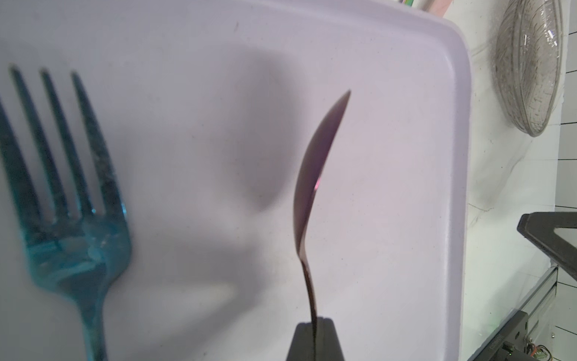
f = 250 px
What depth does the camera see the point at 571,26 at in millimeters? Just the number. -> 398
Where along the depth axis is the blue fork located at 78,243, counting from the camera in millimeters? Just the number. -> 77
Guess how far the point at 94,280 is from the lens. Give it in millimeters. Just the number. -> 79
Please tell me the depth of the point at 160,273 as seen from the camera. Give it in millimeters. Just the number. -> 90
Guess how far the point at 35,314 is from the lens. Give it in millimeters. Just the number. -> 74
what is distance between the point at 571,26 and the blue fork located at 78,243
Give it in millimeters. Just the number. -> 670
